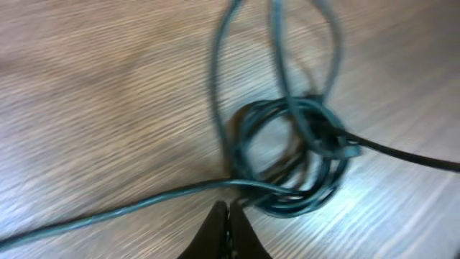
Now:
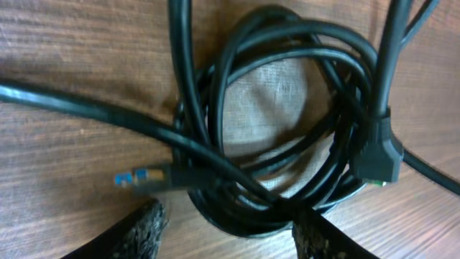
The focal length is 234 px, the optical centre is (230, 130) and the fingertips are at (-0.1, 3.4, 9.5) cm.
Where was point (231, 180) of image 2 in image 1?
[270, 191]
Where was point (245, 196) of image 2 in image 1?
[284, 197]
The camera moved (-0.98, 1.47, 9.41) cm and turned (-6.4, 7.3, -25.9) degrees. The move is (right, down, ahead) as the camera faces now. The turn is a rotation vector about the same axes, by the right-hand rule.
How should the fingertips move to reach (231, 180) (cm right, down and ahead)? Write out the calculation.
Same point in image 1: (270, 191)
Lens distortion: small, but the point shifts too little to triangulate reliably
Estimated depth ≈ 9.3 cm
Right of the camera = (x - centre x) · depth / focal length = (231 - 230) · 9.3 / 234 = 0.0 cm
Down from the camera = (y - centre y) · depth / focal length = (180 - 130) · 9.3 / 234 = 2.0 cm
From the fingertips = (right, down, depth) - fingertips = (0.0, 2.0, 9.3) - (-0.1, 3.4, 9.5) = (0.1, -1.4, -0.2) cm
Between the fingers? maybe
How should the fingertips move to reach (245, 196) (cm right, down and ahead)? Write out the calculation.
Same point in image 1: (284, 197)
Lens distortion: small
Without the rotation = (284, 197) rotated by (6.4, -7.3, 25.9) degrees = (226, 179)
Shift in x = 226 - 245 = -19 px
Pixels from centre = 226 - 230 = -4 px
Depth = (focal length · move right - pixels from centre · move ahead) / shift = (234 · (-0.98) - (-4) · 9.41) / (-19) = (-229.32 - (-37.64)) / (-19) = -191.68 / (-19) = 10.1 cm
Right of the camera = (x - centre x) · depth / focal length = (245 - 230) · 10.1 / 234 = 0.6 cm
Down from the camera = (y - centre y) · depth / focal length = (196 - 130) · 10.1 / 234 = 2.8 cm
From the fingertips = (right, down, depth) - fingertips = (0.6, 2.8, 10.1) - (-0.1, 3.4, 9.5) = (0.7, -0.6, 0.6) cm
Between the fingers? maybe
